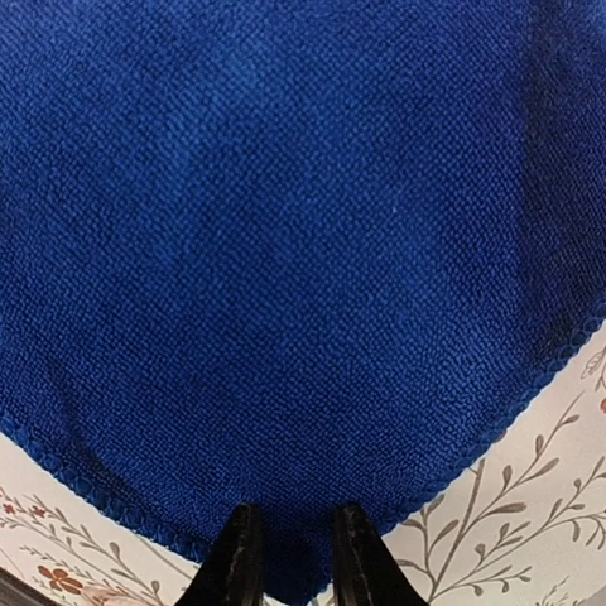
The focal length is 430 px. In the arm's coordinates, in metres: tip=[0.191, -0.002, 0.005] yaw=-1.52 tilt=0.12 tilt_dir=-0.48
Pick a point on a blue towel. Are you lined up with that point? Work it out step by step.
Blue towel: pixel (268, 253)
Going straight down, the gripper lands at: (296, 520)
Gap right in the image: about -0.004 m
Gap up in the image: about 0.063 m
Image right, in the arm's axes = (cos(yaw), sin(yaw)) = (cos(-1.52), sin(-1.52)) = (0.051, -0.999)
Image up, in the arm's axes = (-sin(yaw), cos(yaw)) = (0.999, 0.051)
Move = gap right * image right + gap up * image up = -0.004 * (0.051, -0.999) + 0.063 * (0.999, 0.051) = (0.063, 0.007) m
New position = tip + move = (0.191, -0.002) + (0.063, 0.007) = (0.254, 0.005) m
Distance to move = sqrt(0.063^2 + 0.007^2) = 0.063 m
Lined up (within 0.02 m)? 0.063 >= 0.02, so no
